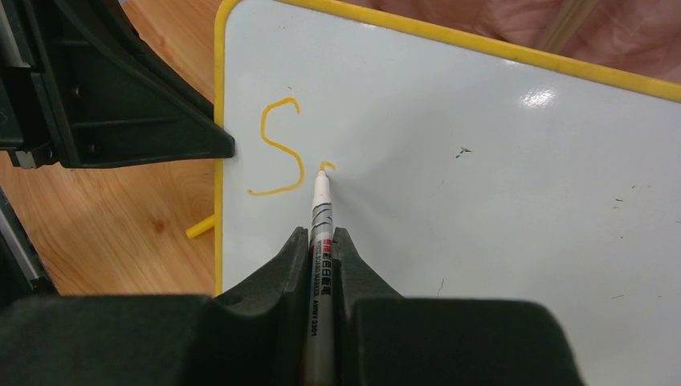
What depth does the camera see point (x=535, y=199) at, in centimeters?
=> 16.4 cm.
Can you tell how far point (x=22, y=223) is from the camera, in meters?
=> 0.378 m.
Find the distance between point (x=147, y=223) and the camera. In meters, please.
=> 0.374 m.
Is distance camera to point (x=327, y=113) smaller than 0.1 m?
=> No.
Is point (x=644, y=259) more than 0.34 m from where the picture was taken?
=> No.
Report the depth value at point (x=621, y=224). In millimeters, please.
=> 158 mm.
